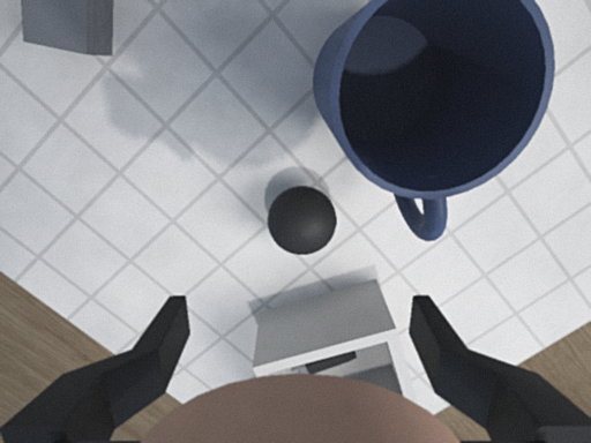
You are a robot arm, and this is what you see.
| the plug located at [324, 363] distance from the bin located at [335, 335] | 6.5 cm |
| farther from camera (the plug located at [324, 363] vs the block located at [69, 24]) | the plug |
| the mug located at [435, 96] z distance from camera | 22.1 cm |
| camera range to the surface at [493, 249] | 27.0 cm |
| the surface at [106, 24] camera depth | 20.7 cm |
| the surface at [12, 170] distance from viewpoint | 24.4 cm |
